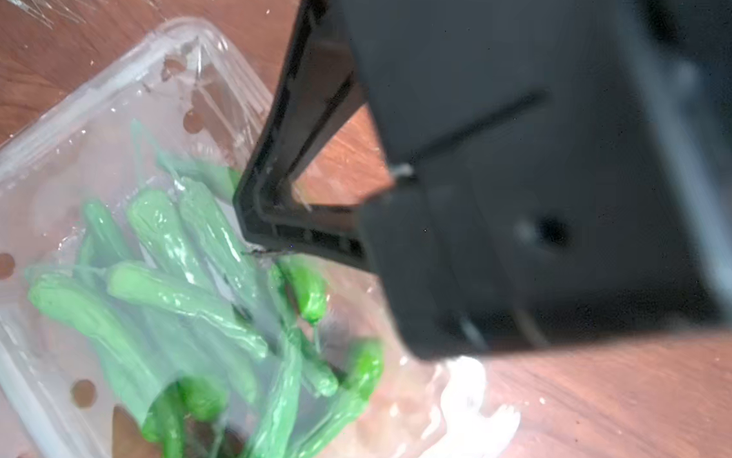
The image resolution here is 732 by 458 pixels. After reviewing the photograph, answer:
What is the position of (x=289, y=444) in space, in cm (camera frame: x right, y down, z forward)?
(-3.3, 8.5, 18.1)

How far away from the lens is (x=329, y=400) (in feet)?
0.623

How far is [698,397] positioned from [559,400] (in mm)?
68

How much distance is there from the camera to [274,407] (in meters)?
0.178

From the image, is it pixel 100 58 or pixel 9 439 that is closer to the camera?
pixel 9 439

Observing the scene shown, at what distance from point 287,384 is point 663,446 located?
0.182 m

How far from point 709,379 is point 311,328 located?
0.638 feet

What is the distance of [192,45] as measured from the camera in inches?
8.35

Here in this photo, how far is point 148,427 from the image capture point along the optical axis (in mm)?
171

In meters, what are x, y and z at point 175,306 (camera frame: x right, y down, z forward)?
(-0.083, 0.032, 0.175)

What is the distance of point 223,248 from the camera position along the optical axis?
7.26 inches

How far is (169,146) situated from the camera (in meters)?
0.201

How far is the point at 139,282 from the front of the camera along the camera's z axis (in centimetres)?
17.2

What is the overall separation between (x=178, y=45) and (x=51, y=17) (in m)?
0.070

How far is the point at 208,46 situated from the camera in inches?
8.43

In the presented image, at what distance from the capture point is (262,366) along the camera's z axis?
181 millimetres

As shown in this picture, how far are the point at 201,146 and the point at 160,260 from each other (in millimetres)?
59

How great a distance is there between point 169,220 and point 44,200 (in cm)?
6.7

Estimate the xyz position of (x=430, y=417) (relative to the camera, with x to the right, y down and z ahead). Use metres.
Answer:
(0.027, 0.082, 0.215)
